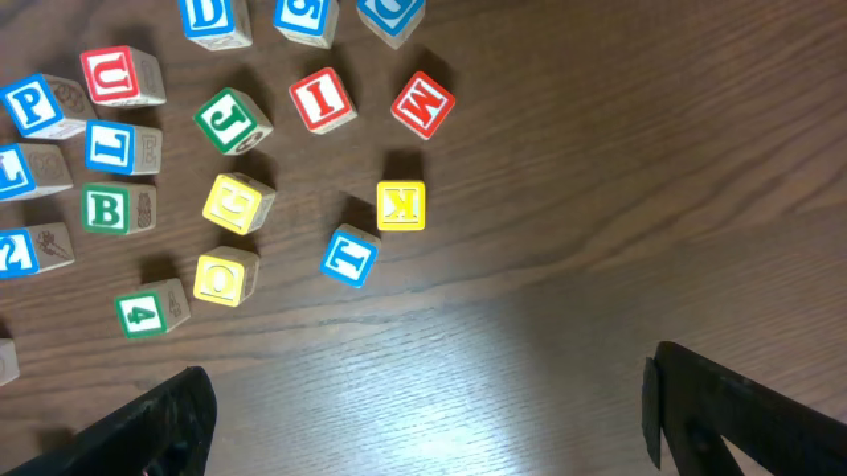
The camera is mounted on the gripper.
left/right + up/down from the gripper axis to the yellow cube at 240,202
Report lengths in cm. Left: 11.4 cm, down: 2.2 cm.
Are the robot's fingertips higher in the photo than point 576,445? Yes.
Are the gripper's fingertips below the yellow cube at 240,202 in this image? Yes.
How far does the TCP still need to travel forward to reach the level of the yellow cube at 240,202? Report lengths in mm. Roughly 182 mm.
